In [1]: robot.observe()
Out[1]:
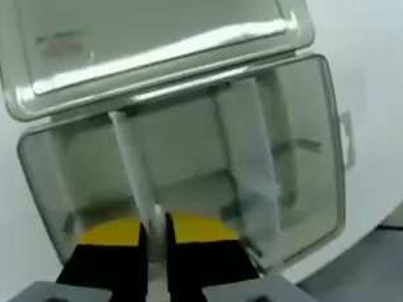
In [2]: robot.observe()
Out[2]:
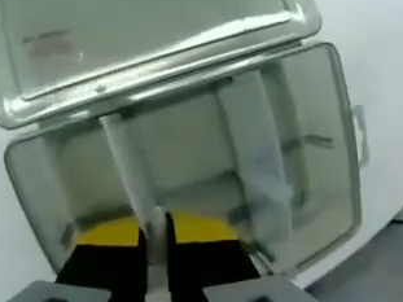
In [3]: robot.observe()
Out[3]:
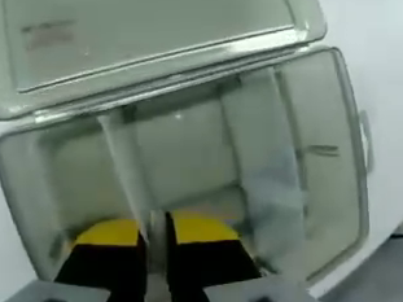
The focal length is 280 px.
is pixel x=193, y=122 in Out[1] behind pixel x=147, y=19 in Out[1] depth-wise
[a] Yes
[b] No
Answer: a
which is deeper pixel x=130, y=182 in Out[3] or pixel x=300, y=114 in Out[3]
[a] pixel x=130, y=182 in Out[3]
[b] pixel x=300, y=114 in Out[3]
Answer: b
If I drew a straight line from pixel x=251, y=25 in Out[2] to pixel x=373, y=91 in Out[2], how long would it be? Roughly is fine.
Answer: 6 inches
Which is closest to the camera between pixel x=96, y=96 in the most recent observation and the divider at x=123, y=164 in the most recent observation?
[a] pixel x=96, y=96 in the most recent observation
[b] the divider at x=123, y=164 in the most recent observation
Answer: a
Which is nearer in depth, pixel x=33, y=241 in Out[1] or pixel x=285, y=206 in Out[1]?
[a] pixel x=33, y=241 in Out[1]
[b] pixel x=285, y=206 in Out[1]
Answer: a
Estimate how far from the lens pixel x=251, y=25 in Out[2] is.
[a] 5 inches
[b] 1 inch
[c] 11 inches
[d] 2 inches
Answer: a
